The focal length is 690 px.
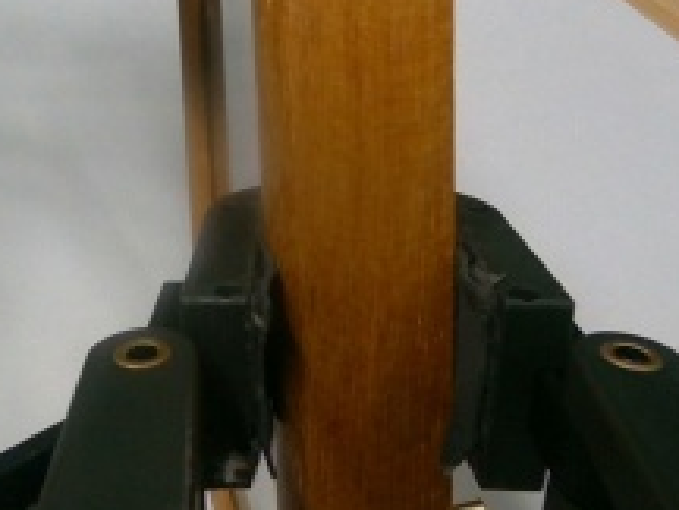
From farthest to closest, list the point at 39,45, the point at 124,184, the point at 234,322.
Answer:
the point at 39,45
the point at 124,184
the point at 234,322

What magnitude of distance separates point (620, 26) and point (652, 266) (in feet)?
0.623

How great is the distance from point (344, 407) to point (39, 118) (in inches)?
10.76

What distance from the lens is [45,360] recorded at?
0.745ft

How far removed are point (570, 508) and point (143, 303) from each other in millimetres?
197

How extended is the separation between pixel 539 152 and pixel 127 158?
0.191m

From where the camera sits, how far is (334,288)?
0.265 feet

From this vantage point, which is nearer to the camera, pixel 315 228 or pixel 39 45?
pixel 315 228

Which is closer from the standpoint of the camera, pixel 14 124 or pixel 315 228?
pixel 315 228

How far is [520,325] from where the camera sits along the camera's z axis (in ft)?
0.251

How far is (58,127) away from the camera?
30.2cm

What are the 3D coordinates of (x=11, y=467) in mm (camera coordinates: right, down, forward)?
(-32, 21, 65)

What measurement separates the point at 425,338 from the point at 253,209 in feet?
0.100

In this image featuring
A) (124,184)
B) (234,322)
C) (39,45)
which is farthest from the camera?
(39,45)

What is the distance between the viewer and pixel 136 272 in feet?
0.838

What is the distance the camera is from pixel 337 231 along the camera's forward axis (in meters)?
0.079

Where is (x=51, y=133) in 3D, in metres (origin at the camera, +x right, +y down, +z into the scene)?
(-0.131, -0.055, 0.298)

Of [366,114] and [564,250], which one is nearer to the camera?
[366,114]

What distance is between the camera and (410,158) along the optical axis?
0.256ft

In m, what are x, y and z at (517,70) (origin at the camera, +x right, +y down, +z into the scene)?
(0.095, -0.099, 0.371)

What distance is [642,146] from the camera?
34.2 centimetres

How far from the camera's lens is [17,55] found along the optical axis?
1.089 feet

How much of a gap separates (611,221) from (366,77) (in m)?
0.257
